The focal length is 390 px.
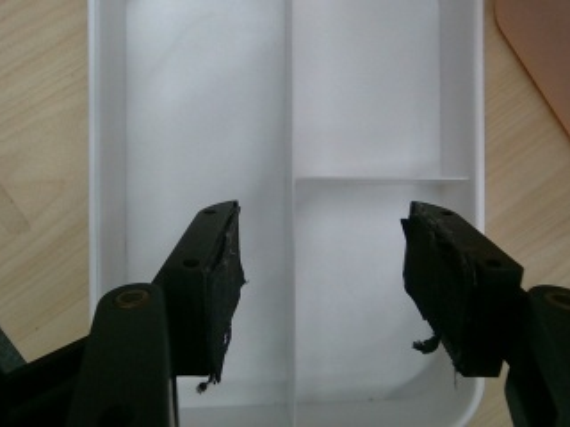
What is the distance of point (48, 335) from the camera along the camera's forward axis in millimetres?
175

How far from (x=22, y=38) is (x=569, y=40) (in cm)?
23.4

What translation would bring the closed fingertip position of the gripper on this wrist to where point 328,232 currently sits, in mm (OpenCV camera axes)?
(9, 1, 70)

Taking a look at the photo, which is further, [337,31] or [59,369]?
[337,31]

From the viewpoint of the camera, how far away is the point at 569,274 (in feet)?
0.63

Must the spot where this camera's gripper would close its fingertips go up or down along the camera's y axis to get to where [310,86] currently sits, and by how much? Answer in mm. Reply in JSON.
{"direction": "up", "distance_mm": 68}

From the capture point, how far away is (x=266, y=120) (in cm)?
18.2

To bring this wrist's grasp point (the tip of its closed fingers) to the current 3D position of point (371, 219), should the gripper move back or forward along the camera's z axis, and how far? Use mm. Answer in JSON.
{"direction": "forward", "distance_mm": 71}

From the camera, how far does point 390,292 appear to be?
18.5 centimetres

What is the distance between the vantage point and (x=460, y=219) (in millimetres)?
94

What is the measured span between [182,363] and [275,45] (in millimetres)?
152

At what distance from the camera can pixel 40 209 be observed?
0.17 meters

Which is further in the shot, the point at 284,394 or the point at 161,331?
the point at 284,394

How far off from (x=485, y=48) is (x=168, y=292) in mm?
192

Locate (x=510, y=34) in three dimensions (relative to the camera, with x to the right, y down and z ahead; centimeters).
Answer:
(10.7, -8.5, 18.0)

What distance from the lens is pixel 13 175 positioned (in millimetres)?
175

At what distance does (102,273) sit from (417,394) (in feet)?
0.51

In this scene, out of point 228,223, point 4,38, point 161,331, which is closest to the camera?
point 161,331

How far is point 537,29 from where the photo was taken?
0.538 ft

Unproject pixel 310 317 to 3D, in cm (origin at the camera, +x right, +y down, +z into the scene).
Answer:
(1.2, 4.9, 18.3)

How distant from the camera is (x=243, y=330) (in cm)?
18.1

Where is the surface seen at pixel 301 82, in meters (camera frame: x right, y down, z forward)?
(0.008, -0.062, 0.183)

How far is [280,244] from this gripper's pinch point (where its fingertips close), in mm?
71

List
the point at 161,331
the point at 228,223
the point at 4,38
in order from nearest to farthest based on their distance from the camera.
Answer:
the point at 161,331, the point at 228,223, the point at 4,38

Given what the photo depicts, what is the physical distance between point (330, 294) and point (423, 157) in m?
0.08

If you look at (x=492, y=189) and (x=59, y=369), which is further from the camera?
(x=492, y=189)
